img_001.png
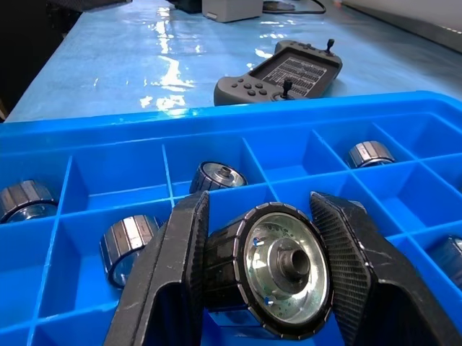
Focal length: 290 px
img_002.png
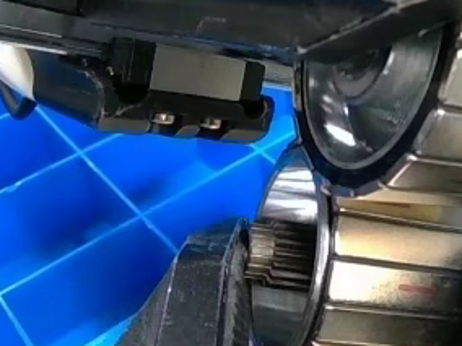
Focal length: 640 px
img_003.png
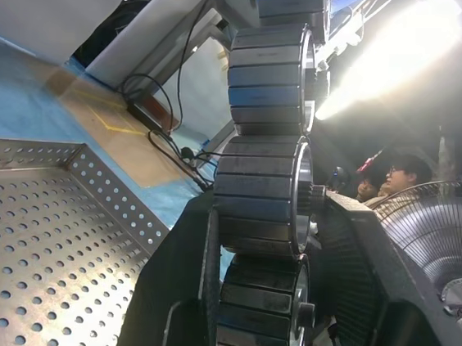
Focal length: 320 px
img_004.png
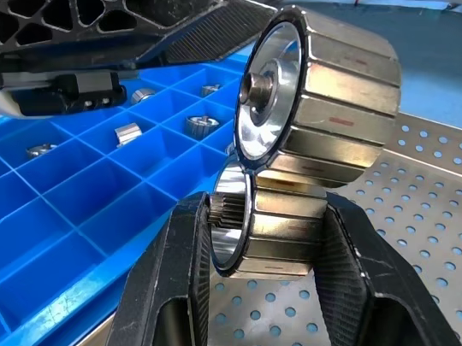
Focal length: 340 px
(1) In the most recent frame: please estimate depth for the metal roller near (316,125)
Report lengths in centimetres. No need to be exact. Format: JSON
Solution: {"answer_cm": 7}
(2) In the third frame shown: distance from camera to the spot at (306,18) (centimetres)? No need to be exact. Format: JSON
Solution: {"answer_cm": 10}
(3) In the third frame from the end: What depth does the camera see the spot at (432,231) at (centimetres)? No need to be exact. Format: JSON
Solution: {"answer_cm": 8}
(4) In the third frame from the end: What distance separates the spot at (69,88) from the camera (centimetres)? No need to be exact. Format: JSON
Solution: {"answer_cm": 13}
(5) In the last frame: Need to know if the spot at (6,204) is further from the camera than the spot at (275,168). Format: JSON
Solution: {"answer": true}
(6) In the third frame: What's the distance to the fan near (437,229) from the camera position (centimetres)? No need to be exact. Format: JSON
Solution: {"answer_cm": 74}
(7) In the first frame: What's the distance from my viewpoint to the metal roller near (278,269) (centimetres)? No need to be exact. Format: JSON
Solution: {"answer_cm": 8}
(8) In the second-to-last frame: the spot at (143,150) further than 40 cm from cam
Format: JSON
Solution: {"answer": true}
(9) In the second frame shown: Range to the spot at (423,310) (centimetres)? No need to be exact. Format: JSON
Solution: {"answer_cm": 8}
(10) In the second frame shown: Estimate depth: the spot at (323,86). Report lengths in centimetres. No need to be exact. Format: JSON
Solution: {"answer_cm": 8}
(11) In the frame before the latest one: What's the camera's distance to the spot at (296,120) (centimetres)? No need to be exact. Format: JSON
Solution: {"answer_cm": 10}
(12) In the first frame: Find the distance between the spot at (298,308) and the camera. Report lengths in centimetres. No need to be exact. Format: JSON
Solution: {"answer_cm": 7}
